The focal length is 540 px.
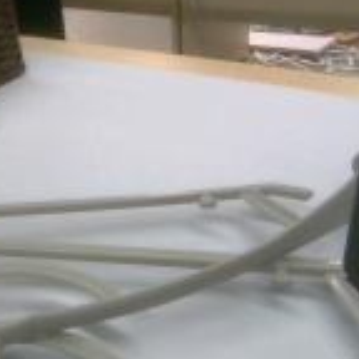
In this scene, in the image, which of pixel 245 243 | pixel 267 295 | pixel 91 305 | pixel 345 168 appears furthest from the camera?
pixel 345 168

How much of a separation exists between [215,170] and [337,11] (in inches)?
55.45

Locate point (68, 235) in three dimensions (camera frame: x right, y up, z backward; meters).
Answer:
(-0.068, -0.034, -0.329)

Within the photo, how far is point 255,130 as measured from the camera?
17.03 inches

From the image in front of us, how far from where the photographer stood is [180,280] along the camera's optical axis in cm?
27.9

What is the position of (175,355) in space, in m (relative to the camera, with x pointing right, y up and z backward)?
(-0.003, -0.079, -0.254)

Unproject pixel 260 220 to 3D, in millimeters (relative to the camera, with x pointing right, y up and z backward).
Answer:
(47, -24, -338)

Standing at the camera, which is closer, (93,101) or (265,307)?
(265,307)

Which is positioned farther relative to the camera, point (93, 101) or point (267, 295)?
point (93, 101)

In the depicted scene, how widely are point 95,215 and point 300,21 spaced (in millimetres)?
1497

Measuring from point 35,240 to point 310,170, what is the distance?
18.8cm

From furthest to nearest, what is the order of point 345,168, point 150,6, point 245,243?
point 150,6, point 345,168, point 245,243

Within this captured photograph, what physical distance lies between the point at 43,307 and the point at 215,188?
13.2cm

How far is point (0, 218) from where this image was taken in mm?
345

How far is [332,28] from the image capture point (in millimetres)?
1676

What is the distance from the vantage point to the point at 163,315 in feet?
0.90

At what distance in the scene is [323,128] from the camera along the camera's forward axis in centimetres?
43.4

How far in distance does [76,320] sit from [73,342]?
0.035ft

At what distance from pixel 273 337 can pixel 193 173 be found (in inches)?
5.81

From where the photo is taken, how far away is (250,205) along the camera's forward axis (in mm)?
349

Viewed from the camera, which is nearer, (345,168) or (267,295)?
(267,295)

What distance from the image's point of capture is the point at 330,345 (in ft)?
0.85

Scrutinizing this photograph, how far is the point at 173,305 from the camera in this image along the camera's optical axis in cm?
27.9
